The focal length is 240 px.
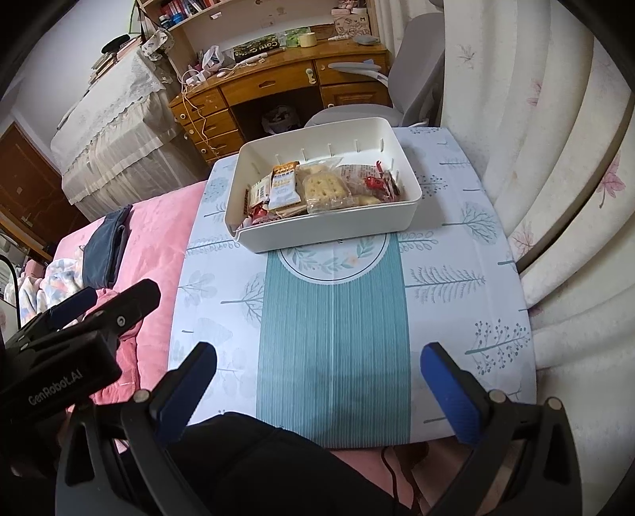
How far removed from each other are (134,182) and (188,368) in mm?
1875

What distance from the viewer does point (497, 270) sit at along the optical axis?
0.34 metres

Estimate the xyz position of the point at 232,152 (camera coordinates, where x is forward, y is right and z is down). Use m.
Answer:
(1.319, -0.541, -0.759)

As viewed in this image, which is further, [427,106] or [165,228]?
[165,228]

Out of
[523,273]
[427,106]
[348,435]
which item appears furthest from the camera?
[427,106]

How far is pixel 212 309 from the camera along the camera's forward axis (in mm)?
414

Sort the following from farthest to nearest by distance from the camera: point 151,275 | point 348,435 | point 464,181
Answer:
point 151,275
point 464,181
point 348,435

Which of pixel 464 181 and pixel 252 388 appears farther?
pixel 464 181

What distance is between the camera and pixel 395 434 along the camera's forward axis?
0.28m

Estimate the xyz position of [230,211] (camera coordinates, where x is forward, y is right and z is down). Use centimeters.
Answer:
(39.5, -15.3, -10.8)

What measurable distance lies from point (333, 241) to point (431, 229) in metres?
0.18

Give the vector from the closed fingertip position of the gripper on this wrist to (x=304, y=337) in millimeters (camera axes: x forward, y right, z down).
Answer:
(233, -23, 62)

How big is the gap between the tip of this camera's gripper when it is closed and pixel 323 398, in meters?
0.24

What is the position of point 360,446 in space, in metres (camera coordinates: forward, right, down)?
(0.279, 0.059, 0.247)

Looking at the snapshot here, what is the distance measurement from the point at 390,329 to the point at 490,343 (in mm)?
170

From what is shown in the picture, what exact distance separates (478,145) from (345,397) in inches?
23.15

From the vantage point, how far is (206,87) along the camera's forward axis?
88.2 centimetres

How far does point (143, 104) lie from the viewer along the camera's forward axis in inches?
34.45

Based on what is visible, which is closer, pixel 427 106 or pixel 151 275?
pixel 427 106

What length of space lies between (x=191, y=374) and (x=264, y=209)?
0.34 metres

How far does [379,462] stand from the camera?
0.870 ft

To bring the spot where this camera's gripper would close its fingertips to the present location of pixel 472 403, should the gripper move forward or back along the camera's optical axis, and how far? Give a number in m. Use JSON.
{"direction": "back", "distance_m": 0.062}

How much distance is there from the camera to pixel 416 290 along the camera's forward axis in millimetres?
358

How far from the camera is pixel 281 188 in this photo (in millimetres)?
386

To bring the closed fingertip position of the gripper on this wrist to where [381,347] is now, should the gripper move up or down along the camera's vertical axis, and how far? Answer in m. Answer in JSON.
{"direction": "down", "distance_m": 0.072}

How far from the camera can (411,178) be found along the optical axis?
0.35 meters

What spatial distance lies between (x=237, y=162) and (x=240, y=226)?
0.507 feet
